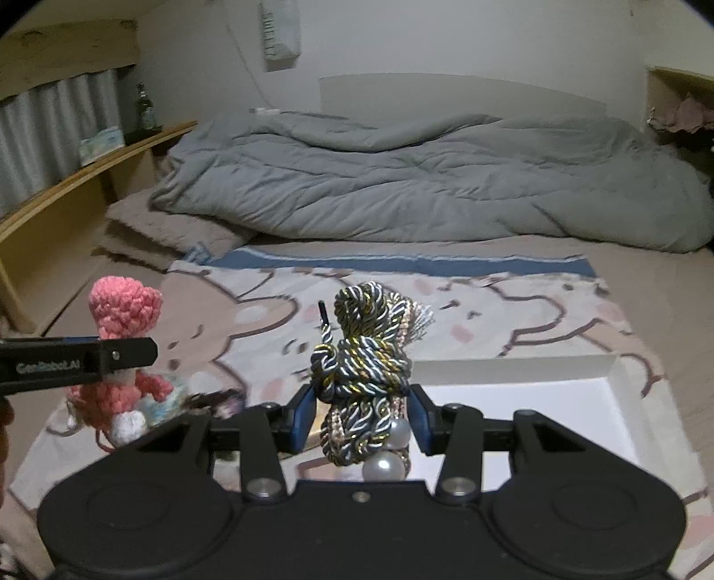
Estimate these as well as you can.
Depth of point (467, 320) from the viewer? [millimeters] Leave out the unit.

544

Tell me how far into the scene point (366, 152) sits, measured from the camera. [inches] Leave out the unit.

38

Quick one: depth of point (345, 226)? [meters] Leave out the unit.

0.80

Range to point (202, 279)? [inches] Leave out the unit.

26

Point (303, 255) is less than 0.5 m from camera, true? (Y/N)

N

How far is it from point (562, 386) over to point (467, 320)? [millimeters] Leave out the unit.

199

